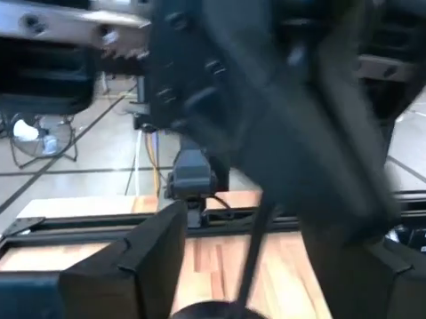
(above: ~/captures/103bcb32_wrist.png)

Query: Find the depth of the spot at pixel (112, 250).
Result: ~67 mm.
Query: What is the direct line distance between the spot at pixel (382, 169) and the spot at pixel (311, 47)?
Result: ~39 mm.
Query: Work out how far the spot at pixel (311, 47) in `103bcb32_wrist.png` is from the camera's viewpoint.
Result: ~79 mm.
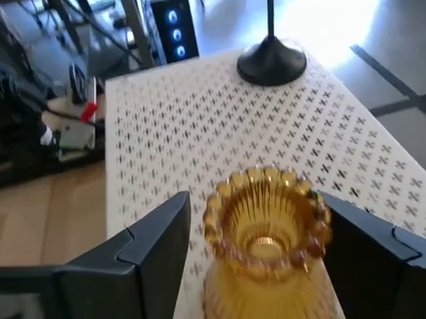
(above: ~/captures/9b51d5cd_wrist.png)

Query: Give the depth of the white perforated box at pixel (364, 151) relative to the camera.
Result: ~199 mm.
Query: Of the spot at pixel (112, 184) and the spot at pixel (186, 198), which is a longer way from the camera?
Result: The spot at pixel (112, 184).
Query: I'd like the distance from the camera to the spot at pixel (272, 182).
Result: ~86 mm.
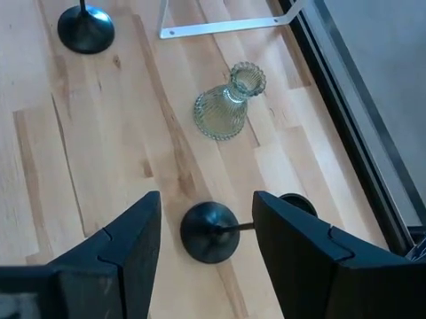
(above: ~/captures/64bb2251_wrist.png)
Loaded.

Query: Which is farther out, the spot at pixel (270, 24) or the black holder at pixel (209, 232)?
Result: The spot at pixel (270, 24).
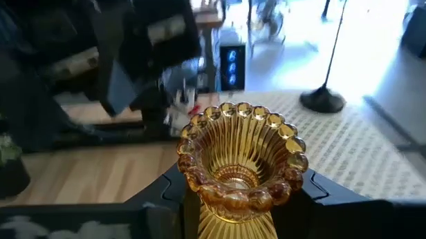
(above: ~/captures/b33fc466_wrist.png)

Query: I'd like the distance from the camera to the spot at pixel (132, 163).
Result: ~480 mm.
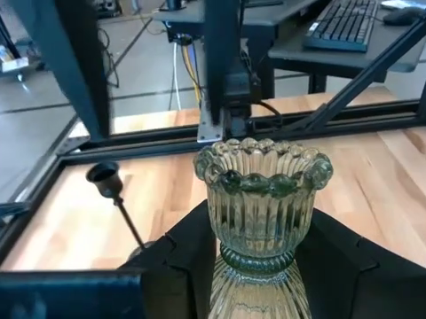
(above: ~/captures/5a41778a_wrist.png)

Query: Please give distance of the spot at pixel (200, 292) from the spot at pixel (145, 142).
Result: ~565 mm.
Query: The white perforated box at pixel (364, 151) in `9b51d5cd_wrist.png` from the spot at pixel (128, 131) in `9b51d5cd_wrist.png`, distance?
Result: ~188 mm.
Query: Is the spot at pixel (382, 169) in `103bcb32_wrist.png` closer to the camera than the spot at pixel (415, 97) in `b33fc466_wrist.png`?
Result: Yes.
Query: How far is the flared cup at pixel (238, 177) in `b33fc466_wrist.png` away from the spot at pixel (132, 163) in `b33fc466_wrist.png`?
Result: ~446 mm.
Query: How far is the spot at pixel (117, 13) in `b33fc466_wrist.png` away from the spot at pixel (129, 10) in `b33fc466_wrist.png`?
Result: ~8 mm.
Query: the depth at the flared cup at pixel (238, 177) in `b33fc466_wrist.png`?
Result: ~79 mm.
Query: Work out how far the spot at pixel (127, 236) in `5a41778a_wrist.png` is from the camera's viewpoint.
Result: ~436 mm.
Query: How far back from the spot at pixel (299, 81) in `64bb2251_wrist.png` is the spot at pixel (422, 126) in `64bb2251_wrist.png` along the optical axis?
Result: ~1304 mm.
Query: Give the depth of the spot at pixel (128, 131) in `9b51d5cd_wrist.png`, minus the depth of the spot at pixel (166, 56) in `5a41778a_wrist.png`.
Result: -3326 mm.
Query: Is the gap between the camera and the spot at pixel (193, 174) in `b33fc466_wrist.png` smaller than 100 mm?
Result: Yes.
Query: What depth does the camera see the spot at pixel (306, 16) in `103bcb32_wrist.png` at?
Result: ~80 mm.
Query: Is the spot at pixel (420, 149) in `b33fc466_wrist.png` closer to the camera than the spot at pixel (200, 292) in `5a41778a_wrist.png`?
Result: No.
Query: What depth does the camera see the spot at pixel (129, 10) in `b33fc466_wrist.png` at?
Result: ~144 mm.
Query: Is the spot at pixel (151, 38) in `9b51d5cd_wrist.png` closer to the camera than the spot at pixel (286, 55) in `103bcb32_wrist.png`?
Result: No.
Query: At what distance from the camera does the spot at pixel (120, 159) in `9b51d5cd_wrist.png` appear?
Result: ~232 mm.
